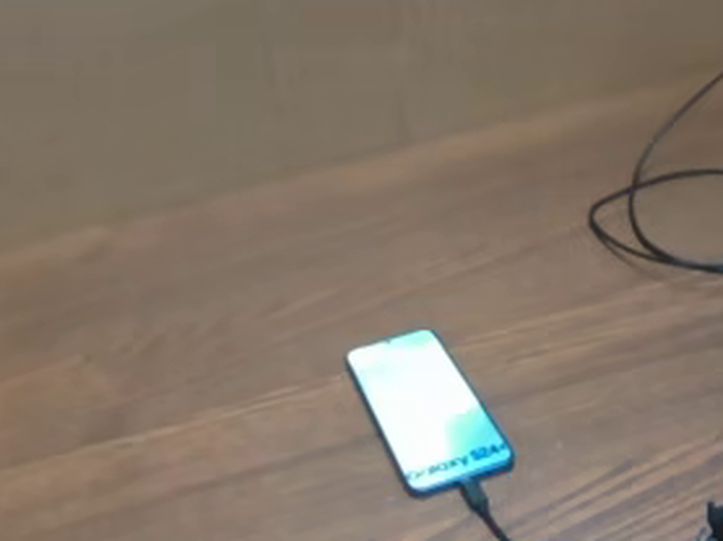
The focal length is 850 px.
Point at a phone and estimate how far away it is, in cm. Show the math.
Position in the image: (440, 435)
Endpoints: (380, 434), (469, 391)
Apparent size = √((469 - 380)² + (434 - 391)²) = 99 px
Physical size ≈ 7.4 cm
Distance from the camera = focal length × physical size / apparent size = 850 × 7.4 / 99 = 63.5 cm
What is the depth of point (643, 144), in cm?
91.2
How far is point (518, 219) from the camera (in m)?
0.824
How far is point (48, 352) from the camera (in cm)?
76.2
